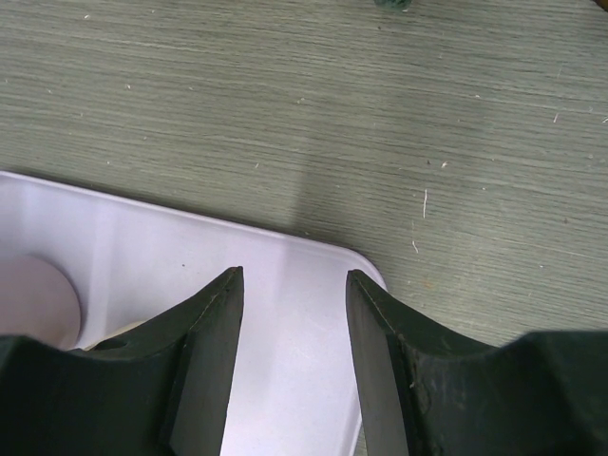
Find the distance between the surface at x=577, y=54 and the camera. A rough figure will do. 20cm
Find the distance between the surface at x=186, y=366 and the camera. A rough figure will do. 7cm
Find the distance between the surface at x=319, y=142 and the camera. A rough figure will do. 23cm
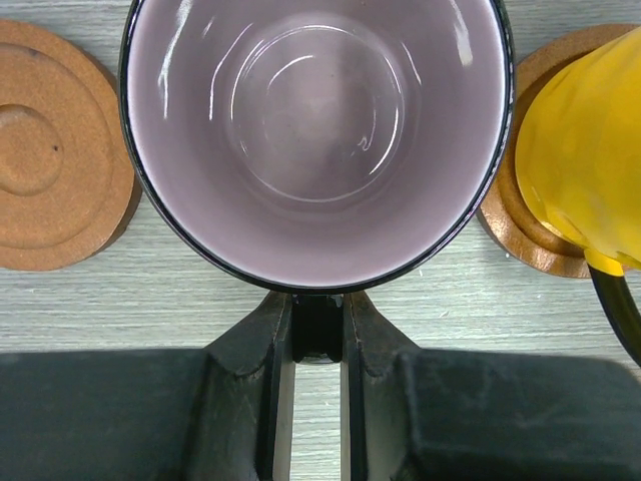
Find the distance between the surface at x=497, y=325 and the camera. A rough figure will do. 20cm
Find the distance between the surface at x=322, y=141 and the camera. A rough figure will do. 12cm
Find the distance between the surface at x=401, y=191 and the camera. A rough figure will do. 11cm
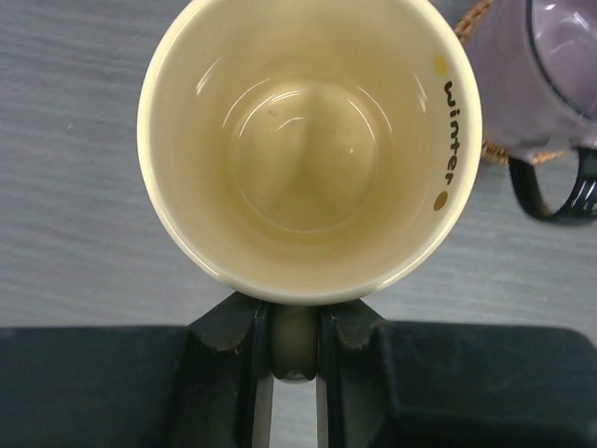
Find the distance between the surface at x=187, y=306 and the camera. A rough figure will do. 24cm
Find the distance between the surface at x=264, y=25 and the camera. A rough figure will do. 10cm
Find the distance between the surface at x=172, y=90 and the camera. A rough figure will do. 10cm
